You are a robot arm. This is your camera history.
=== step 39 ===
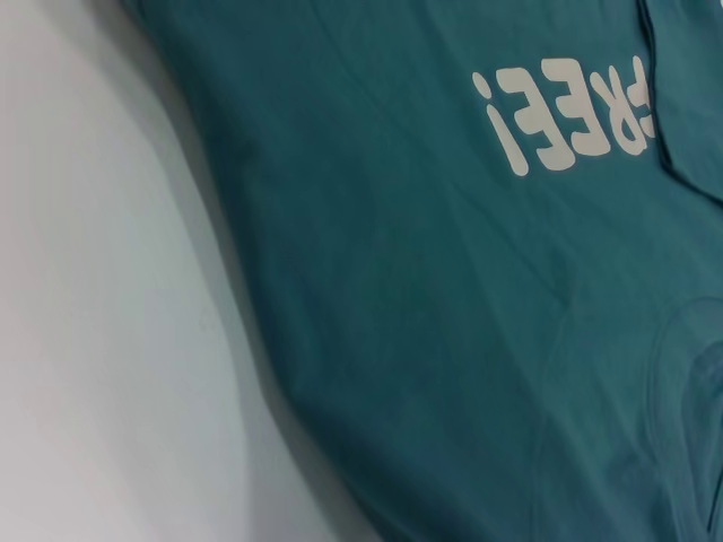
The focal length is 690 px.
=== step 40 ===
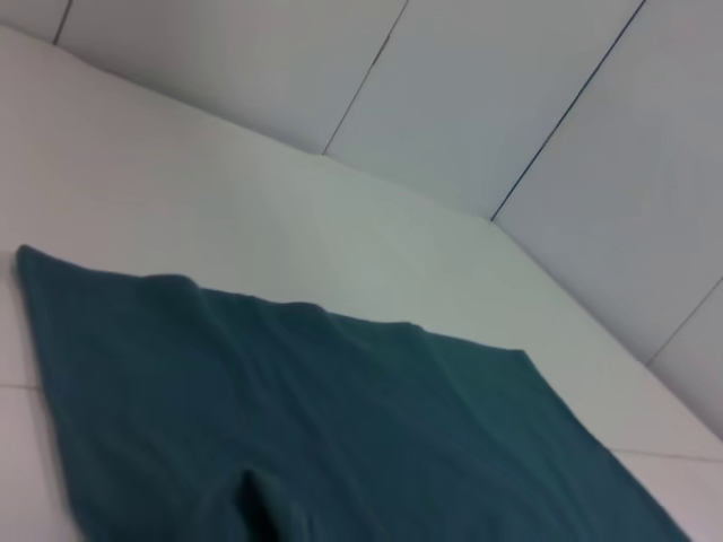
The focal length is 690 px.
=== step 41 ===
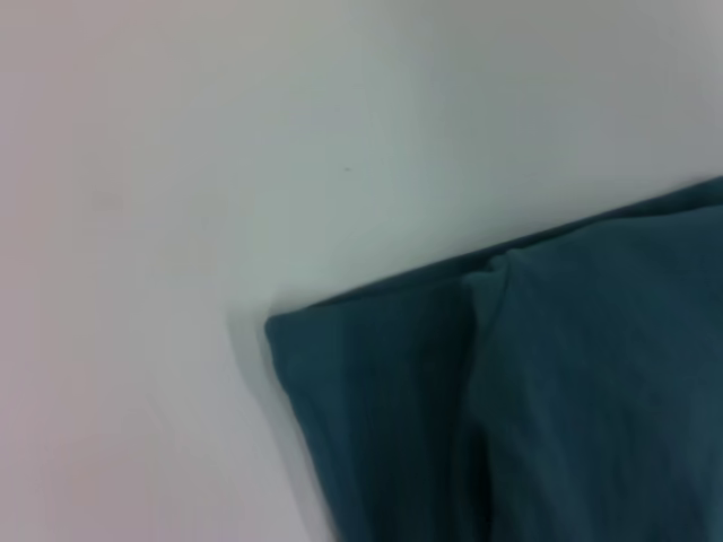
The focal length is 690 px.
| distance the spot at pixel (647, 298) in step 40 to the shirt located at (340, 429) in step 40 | 72 centimeters. |
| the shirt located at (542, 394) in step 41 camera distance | 20 centimeters. |
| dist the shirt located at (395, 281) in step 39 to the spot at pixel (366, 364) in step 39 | 3 centimeters. |
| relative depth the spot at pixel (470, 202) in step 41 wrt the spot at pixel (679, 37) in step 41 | -4 centimeters. |
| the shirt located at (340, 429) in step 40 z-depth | 46 centimeters. |
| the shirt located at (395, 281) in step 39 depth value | 23 centimeters. |
